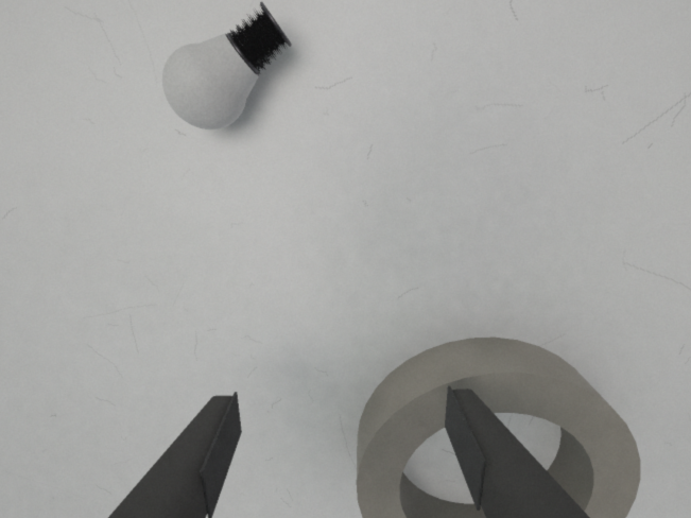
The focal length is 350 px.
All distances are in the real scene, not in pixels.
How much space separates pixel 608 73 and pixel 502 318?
3.67 inches

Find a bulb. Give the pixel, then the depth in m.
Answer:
(221, 71), 0.101 m

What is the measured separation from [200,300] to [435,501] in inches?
5.78

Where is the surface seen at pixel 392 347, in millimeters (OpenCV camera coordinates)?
(20, 38, 150)

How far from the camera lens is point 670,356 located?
14.6cm

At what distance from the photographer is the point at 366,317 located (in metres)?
0.146

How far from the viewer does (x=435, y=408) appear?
0.130 metres

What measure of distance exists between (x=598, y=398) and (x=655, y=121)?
0.098 m

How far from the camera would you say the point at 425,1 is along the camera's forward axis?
0.111 meters

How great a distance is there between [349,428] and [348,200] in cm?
10.5

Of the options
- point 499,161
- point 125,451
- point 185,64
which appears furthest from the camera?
point 125,451

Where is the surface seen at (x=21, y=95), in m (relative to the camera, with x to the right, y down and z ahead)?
(-0.114, -0.058, 0.126)

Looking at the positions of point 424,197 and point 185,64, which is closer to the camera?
point 185,64

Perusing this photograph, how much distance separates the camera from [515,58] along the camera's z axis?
11.5 cm

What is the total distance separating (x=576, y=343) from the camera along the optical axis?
0.146 m

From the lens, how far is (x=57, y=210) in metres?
0.138

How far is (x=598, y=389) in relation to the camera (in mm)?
152

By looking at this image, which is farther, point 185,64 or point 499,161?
point 499,161
